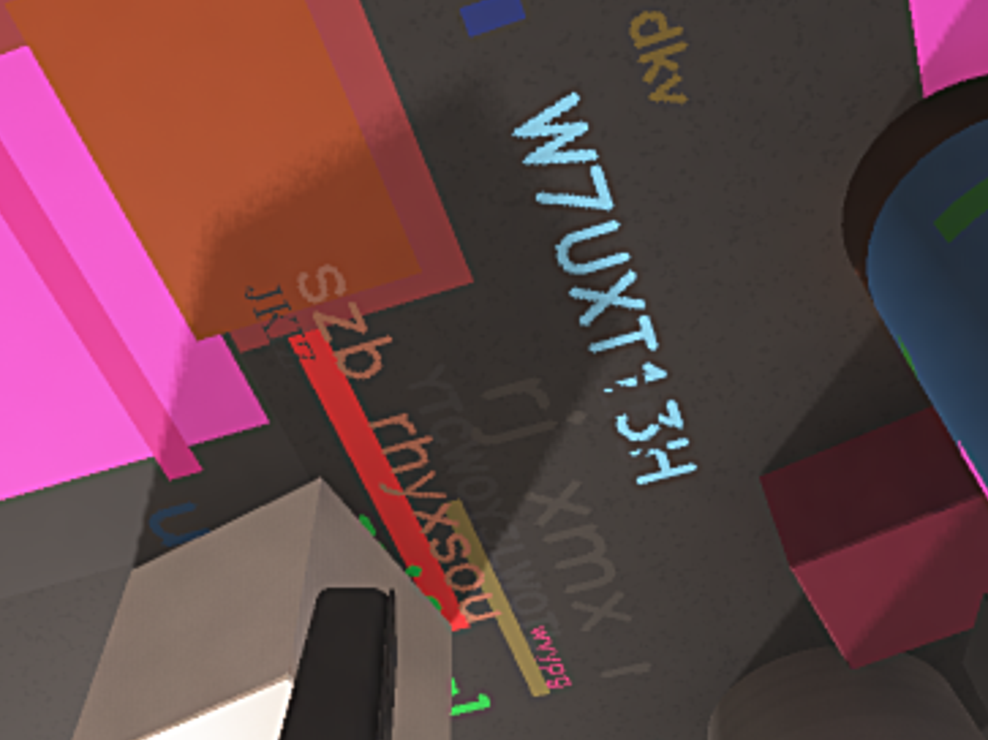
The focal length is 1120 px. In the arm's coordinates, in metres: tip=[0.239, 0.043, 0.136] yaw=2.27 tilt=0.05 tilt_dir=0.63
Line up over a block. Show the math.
Block: at (894, 537)
Spot straight below the gripper: (601, 243)
Offset right in the picture ≈ 0.054 m
Offset up in the picture ≈ -0.046 m
Picture right, in the arm's axes = (cos(yaw), sin(yaw)) = (cos(2.27), sin(2.27)) = (-0.644, 0.765)
Picture up, in the arm's axes = (-sin(yaw), cos(yaw)) = (-0.765, -0.644)
Move = offset right · picture right + offset up · picture up = 0.054 · (-0.644, 0.765) + (-0.046) · (-0.765, -0.644) = (0.000, 0.071) m
Target = tip + move = (0.239, 0.043) + (0.000, 0.071) = (0.239, 0.114) m
Length of the move = √(0.000² + 0.071²) = 0.071 m
Lined up before moving (within 0.02 m)? 0.071 ≥ 0.02, so no
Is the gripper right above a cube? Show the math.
Cube: at (240, 648)
Spot straight below the gripper: (601, 243)
Offset right in the picture ≈ -0.065 m
Offset up in the picture ≈ -0.062 m
Picture right, in the arm's axes = (cos(yaw), sin(yaw)) = (cos(2.27), sin(2.27)) = (-0.644, 0.765)
Picture up, in the arm's axes = (-sin(yaw), cos(yaw)) = (-0.765, -0.644)
Move = offset right · picture right + offset up · picture up = -0.065 · (-0.644, 0.765) + (-0.062) · (-0.765, -0.644) = (0.089, -0.010) m
Target = tip + move = (0.239, 0.043) + (0.089, -0.010) = (0.328, 0.033) m
Length of the move = √(0.089² + (-0.010)²) = 0.090 m
Lined up (within 0.02 m)? 0.090 ≥ 0.02, so no
